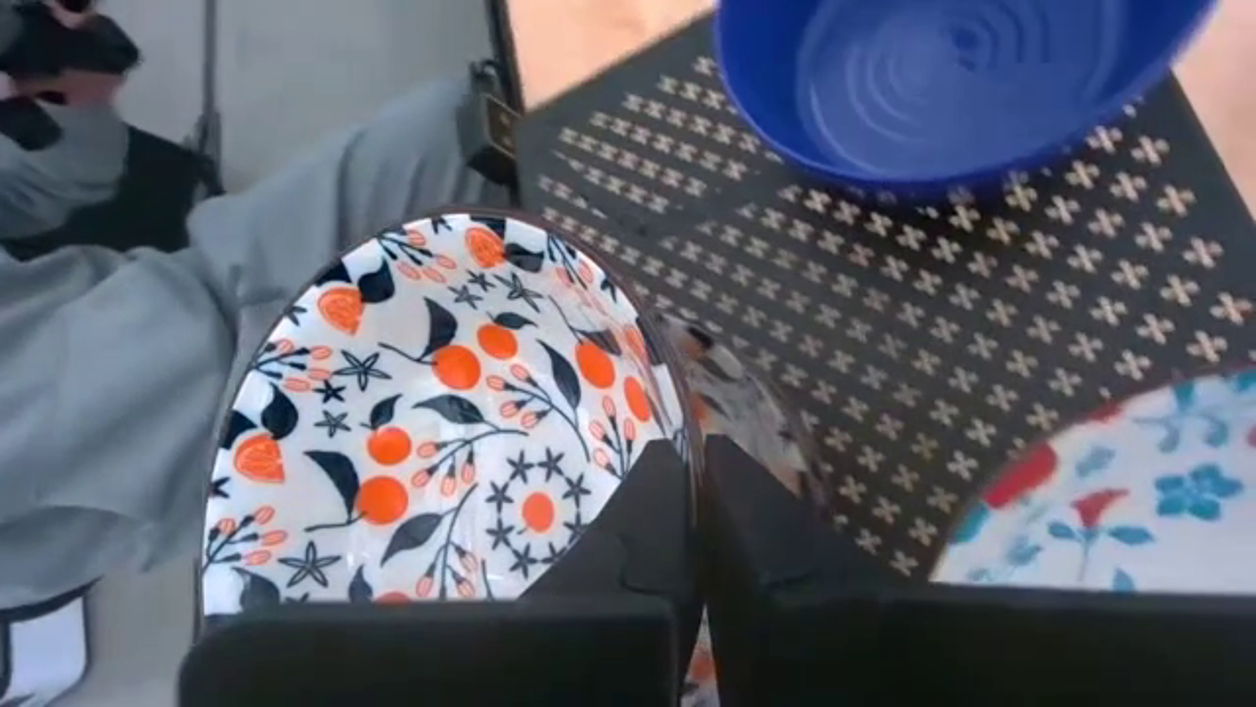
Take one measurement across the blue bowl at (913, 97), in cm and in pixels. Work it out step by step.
Physical span ~ 9.6 cm
Edge pixels: (732, 97), (1137, 97)
Span in pixels = 1137 - 732 = 405 px
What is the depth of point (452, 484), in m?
0.162
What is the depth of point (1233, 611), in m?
0.035
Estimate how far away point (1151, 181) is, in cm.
17.3
